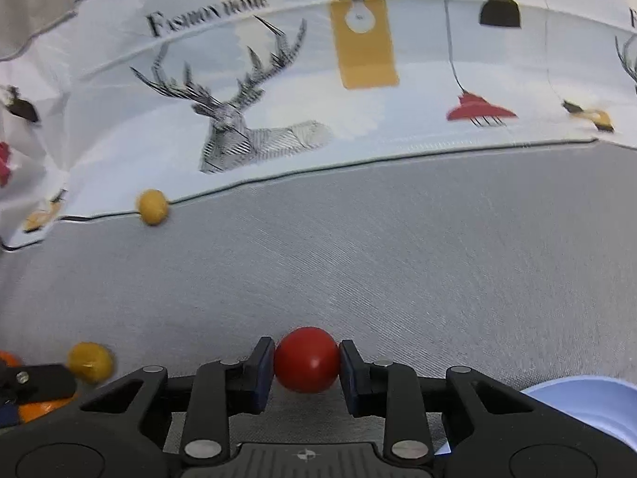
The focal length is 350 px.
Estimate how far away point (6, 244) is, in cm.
28.1
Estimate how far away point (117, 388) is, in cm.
7.8
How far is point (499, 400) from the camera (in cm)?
7.3
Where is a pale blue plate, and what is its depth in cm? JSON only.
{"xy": [592, 405], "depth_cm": 12.3}
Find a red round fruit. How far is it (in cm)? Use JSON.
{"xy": [305, 355], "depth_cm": 12.9}
